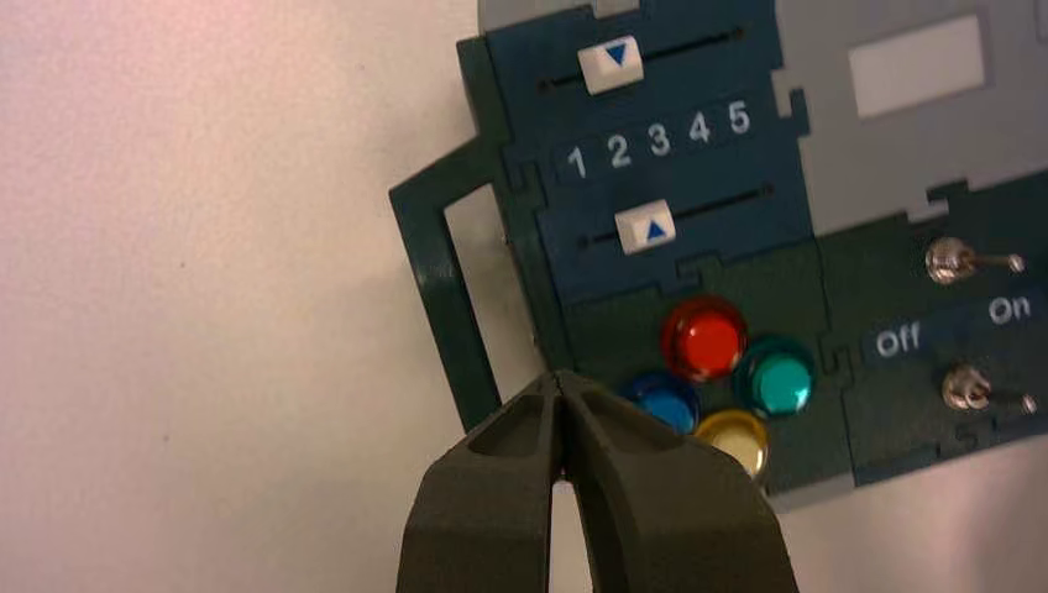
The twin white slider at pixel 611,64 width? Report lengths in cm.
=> 1.9cm
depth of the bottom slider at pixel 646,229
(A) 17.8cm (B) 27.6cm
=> (A) 17.8cm
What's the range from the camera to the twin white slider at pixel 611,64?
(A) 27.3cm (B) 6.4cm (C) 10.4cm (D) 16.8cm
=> (D) 16.8cm
